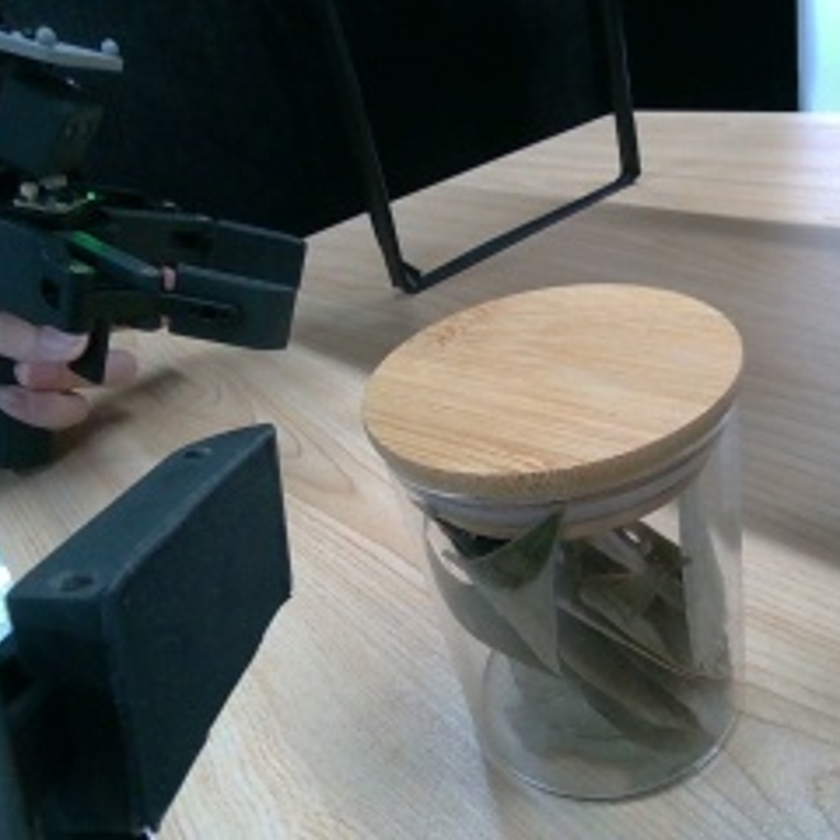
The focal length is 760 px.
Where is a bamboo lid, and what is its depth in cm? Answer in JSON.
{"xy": [554, 393], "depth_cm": 12.7}
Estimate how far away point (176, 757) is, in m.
0.07
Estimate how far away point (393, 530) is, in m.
0.24
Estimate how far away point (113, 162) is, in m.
1.08
